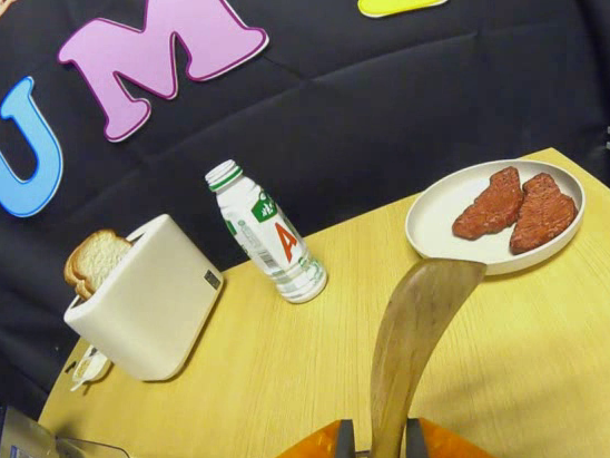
I want to know how far the spot at pixel x=483, y=109 is from the camera. No need to be exact. Tell me briefly. Its depth is about 56 centimeters.
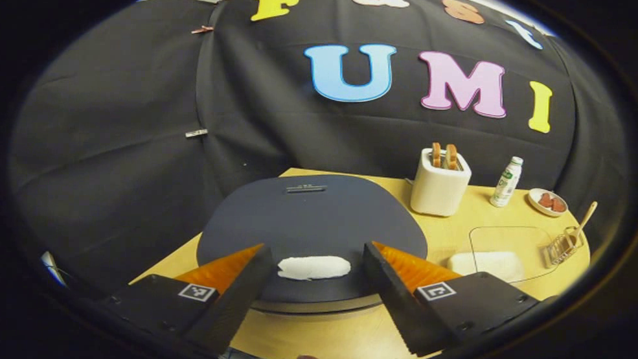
I want to know how far the spot at pixel x=380, y=173 is from the camera. No need to be exact. Tell me briefly. Its depth is about 82 centimeters.
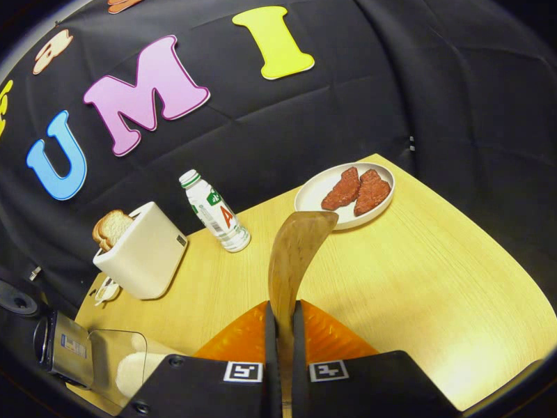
I want to know how far the spot at pixel x=441, y=184 is from the camera. No need to be exact. Tell me briefly. Its depth is about 68 centimeters.
